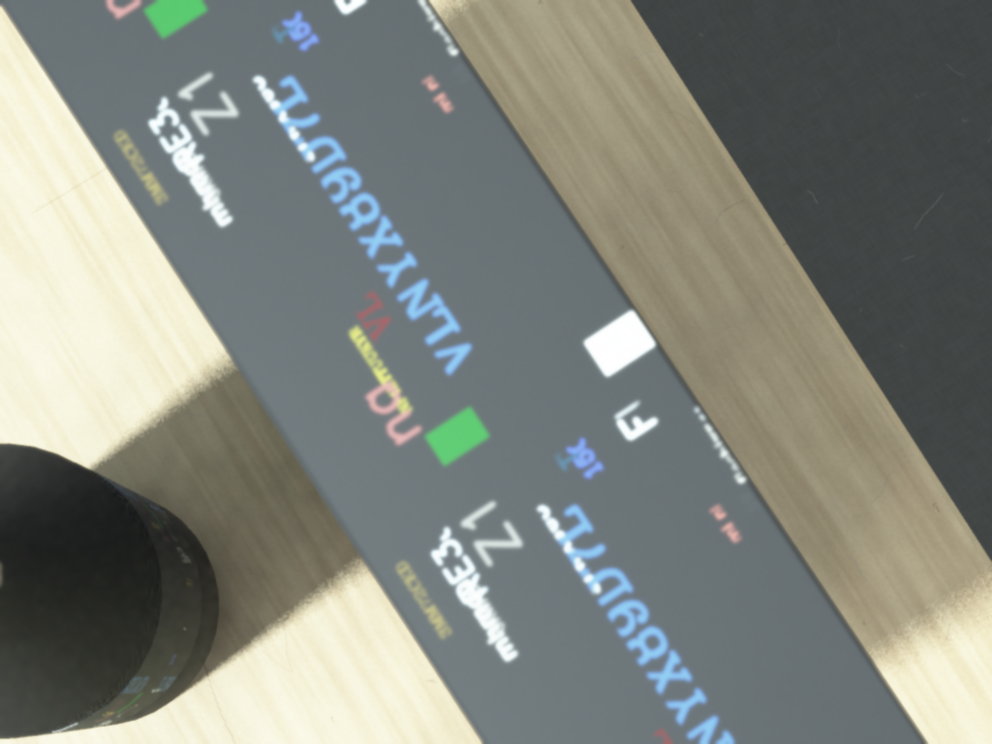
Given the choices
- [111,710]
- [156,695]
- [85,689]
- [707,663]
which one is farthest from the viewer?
[156,695]

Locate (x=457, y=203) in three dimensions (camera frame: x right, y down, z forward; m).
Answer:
(-0.006, -0.025, 0.384)

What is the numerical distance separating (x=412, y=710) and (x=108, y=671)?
153mm

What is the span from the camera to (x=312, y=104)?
385 millimetres

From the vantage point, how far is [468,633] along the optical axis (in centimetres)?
37.6

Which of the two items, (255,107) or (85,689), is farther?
(85,689)

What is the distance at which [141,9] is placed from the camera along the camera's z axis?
1.270ft

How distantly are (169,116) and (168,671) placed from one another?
237 millimetres

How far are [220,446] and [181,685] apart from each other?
6.4 centimetres

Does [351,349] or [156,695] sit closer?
[351,349]

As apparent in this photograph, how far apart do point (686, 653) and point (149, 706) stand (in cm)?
27.7

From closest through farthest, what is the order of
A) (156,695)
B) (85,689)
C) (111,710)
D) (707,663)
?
(707,663), (85,689), (111,710), (156,695)

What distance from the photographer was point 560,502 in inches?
14.90

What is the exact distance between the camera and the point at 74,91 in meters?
0.386

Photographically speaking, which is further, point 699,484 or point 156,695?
point 156,695

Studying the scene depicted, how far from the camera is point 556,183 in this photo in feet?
2.211

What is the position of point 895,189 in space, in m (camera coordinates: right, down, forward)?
(0.234, -0.107, 1.517)

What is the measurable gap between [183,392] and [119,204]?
5.2cm

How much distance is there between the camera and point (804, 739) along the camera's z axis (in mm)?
375

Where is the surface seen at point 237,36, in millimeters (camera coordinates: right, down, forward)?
(-39, -50, 387)

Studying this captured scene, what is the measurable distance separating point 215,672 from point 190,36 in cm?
30.2

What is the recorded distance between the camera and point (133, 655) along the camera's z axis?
0.526m

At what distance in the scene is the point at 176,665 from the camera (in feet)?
1.983
